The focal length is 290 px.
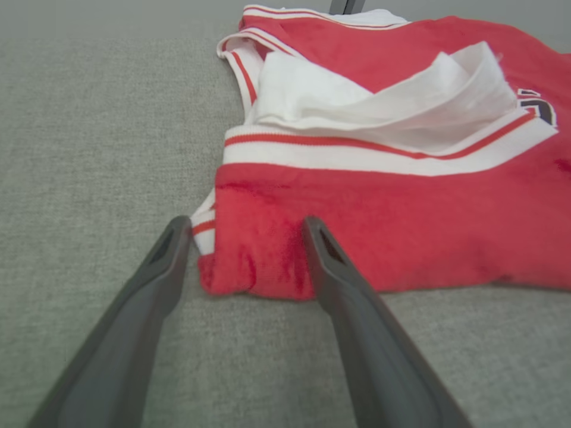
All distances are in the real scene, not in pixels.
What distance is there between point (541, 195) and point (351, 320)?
126mm

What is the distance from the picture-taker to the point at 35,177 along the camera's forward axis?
4.18 inches

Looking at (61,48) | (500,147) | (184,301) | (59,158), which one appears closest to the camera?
(184,301)

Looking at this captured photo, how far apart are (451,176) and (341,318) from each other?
9.3 centimetres

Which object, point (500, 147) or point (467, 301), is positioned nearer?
point (467, 301)

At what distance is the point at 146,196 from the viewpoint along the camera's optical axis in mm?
110

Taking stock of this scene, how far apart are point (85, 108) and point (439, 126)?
6.65 inches

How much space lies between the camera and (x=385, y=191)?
123mm

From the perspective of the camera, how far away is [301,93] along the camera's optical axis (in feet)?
0.427

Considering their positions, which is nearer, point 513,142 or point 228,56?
point 513,142

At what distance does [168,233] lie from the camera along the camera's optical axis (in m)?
0.090

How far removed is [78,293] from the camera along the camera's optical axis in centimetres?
8.6

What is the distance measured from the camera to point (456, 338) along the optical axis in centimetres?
10.2

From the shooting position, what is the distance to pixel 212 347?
0.086 meters

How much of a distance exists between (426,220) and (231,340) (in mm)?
86

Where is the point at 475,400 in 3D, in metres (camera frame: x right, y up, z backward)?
(0.057, -0.056, -0.093)

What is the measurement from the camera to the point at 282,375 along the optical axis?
0.086 metres

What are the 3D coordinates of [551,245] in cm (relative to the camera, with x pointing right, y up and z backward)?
(10.7, -1.3, -12.4)

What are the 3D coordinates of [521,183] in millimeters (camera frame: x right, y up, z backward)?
(108, 14, -142)

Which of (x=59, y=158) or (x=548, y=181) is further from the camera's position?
(x=548, y=181)

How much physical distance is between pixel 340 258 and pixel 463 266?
0.058m

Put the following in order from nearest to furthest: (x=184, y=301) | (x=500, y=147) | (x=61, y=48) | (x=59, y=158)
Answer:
1. (x=184, y=301)
2. (x=59, y=158)
3. (x=500, y=147)
4. (x=61, y=48)

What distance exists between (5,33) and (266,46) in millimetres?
190
